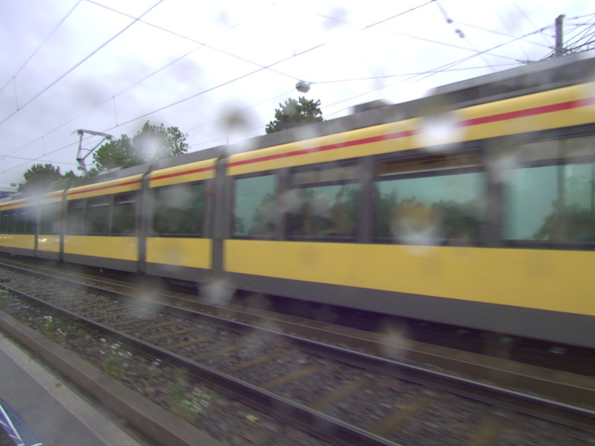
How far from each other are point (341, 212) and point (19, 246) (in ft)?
63.3

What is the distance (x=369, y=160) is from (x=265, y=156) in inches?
90.7

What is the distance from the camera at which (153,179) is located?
1011 centimetres

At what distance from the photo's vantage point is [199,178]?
8.68 meters

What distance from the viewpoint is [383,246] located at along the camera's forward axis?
539 cm

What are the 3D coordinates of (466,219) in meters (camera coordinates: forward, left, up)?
(4.67, -2.09, 0.04)

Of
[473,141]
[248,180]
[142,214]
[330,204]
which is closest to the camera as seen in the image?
[473,141]

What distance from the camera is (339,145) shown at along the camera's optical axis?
6.09 metres

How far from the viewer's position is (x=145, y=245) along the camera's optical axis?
10270 millimetres

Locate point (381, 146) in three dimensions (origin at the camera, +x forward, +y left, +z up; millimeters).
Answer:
(5516, -1215, 1081)

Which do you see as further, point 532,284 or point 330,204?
point 330,204

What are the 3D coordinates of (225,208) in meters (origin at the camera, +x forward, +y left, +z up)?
(7.95, 1.49, 0.29)

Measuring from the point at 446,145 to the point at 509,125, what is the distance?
717mm

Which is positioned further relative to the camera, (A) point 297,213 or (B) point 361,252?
(A) point 297,213

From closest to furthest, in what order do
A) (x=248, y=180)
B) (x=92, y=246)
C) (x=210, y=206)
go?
(x=248, y=180) < (x=210, y=206) < (x=92, y=246)

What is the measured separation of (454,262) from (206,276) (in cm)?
533

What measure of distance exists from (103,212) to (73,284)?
2426 mm

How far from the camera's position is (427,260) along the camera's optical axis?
16.2 ft

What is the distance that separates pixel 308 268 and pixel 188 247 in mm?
3666

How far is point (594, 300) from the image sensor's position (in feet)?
12.3

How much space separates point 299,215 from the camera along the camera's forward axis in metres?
6.44

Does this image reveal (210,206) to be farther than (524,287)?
Yes

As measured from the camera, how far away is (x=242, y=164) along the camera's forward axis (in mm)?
7679
